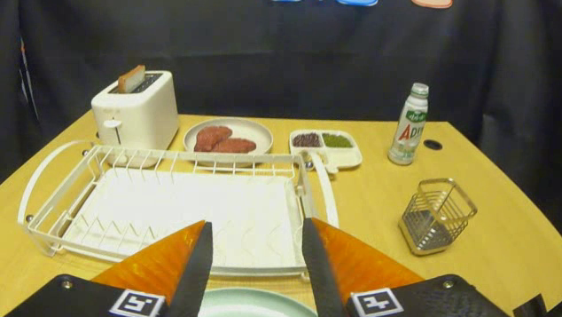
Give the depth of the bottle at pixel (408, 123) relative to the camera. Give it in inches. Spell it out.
Twenty-two inches
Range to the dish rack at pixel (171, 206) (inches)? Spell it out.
Eighteen inches
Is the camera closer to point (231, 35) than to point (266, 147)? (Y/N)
N
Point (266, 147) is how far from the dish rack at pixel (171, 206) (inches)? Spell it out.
Eleven inches
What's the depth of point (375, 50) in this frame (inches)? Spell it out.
Thirty-three inches
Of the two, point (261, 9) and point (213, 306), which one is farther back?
Point (261, 9)
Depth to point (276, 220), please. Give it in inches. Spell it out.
Eighteen inches
